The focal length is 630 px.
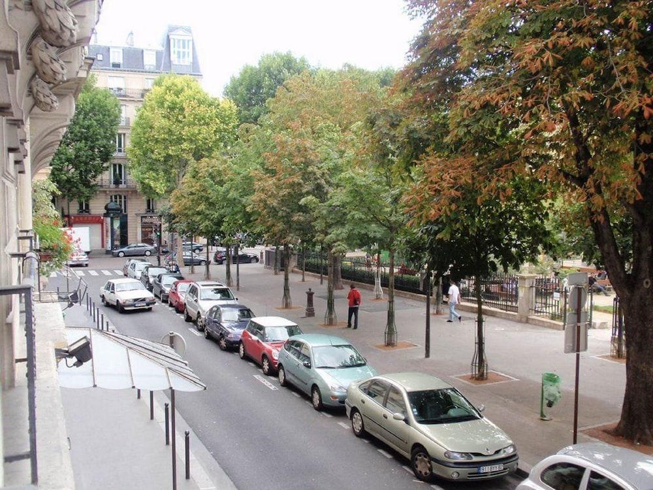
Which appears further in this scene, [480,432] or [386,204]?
[386,204]

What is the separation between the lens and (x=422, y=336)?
72.9 ft

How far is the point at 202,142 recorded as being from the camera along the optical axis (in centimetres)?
4919

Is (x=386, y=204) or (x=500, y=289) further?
(x=500, y=289)

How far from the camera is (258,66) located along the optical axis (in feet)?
190

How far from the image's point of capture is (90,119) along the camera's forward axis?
52.4 meters

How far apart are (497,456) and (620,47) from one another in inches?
270

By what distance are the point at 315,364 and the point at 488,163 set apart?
640 cm

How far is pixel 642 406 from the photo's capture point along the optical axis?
11680mm

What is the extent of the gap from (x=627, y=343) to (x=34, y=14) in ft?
38.2

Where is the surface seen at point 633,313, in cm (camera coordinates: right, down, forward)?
(576, 129, 1177)

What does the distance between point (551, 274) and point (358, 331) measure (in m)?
11.4

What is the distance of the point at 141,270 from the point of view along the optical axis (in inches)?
1585

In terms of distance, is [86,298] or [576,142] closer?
[576,142]

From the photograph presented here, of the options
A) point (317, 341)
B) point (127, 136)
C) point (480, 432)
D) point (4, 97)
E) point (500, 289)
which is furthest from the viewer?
point (127, 136)

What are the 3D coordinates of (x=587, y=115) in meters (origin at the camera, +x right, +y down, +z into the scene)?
(4.35, -2.15, 10.45)

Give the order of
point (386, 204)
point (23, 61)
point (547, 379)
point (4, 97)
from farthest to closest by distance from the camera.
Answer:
1. point (386, 204)
2. point (547, 379)
3. point (23, 61)
4. point (4, 97)

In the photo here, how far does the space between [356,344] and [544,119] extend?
12.7 meters

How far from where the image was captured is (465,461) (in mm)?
9992

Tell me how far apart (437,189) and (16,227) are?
7183 millimetres

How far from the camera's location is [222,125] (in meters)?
50.4

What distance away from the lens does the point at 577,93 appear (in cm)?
964

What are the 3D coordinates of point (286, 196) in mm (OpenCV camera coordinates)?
(-1508, -1832, 23922)
